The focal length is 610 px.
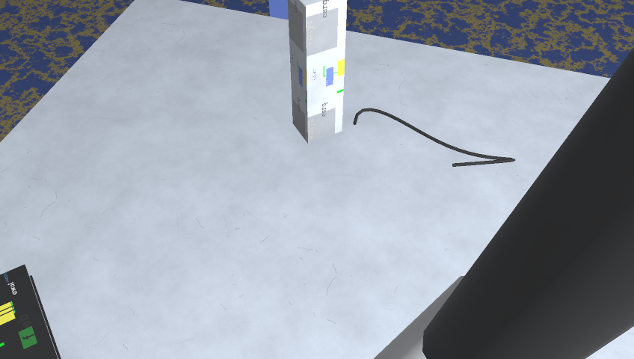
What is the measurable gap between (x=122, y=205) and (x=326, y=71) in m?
0.266

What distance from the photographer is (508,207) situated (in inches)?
26.29

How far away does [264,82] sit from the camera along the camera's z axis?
811mm

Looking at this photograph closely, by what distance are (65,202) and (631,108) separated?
0.616 meters

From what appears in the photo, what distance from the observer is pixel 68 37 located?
2412 millimetres

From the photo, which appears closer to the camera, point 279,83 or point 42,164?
point 42,164

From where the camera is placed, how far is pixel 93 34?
2425 mm

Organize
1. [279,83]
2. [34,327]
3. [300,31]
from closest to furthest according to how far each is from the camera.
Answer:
[34,327]
[300,31]
[279,83]

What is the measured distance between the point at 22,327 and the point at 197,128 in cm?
30.5

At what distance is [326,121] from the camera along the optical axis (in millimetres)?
722

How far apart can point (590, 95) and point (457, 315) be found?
1.895ft

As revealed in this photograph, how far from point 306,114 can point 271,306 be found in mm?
228

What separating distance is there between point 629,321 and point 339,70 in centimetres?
47.8

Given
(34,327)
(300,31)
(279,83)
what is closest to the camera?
(34,327)

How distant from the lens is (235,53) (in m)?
0.854

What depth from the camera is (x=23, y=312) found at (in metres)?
0.560

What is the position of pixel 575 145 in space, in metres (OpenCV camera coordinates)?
(0.091, -0.012, 0.216)

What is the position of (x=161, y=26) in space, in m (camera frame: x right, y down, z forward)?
(-0.228, -0.224, 0.898)

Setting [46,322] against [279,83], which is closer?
[46,322]

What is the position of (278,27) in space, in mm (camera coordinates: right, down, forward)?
(-56, -223, 896)

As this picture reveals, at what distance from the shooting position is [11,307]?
0.563 m

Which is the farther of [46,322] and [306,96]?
[306,96]

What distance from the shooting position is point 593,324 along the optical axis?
0.245 meters
